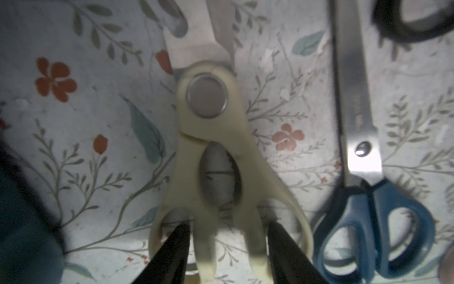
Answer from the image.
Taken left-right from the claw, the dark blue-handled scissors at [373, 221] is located 7.9 centimeters right.
